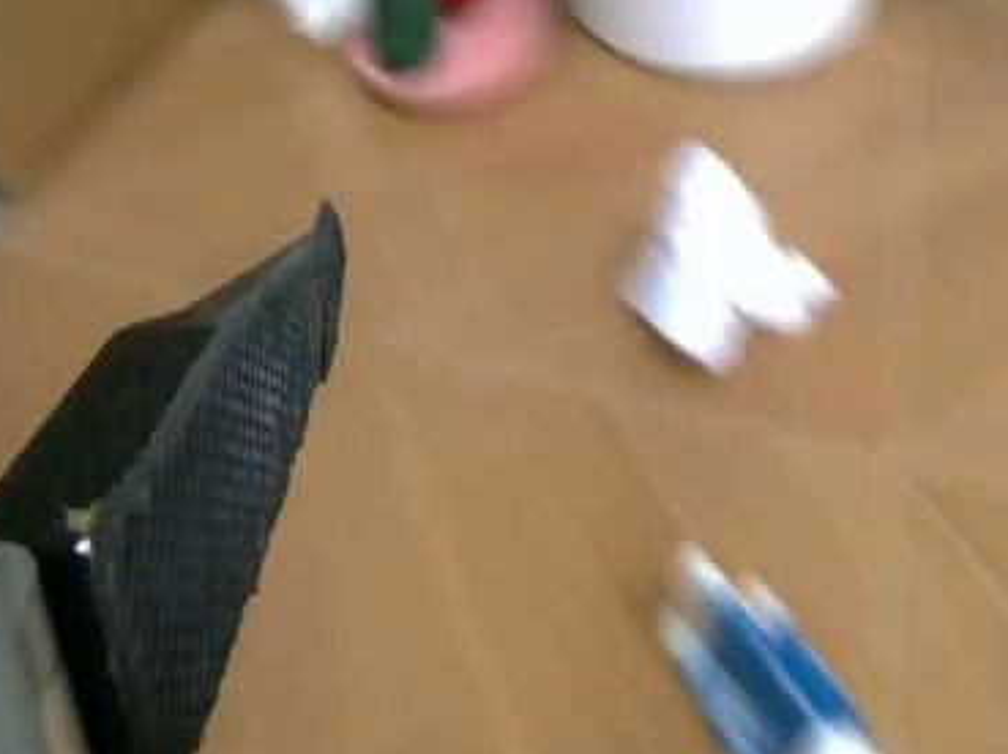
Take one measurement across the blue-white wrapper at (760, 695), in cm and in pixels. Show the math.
Real size: about 7.0 cm
Opposite edges: (711, 724), (820, 661)
Size in the image = sqrt((820 - 711)^2 + (724 - 661)^2) = 126 px
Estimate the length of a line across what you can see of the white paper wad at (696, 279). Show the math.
Real size: about 11.6 cm
Opposite edges: (646, 323), (766, 219)
Size in the image = sqrt((766 - 646)^2 + (323 - 219)^2) = 159 px
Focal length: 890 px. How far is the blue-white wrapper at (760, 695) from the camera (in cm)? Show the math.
Depth = focal length * real size / size in the image = 890 * 7.0 / 126 = 49.4 cm
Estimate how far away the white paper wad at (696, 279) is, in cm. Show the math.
Depth = focal length * real size / size in the image = 890 * 11.6 / 159 = 64.9 cm
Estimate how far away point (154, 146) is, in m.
0.875
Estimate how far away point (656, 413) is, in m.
0.660
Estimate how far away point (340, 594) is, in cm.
58.3
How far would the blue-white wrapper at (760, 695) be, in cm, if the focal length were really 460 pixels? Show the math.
Depth = focal length * real size / size in the image = 460 * 7.0 / 126 = 25.6 cm
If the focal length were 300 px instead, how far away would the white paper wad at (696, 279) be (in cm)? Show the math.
Depth = focal length * real size / size in the image = 300 * 11.6 / 159 = 21.9 cm
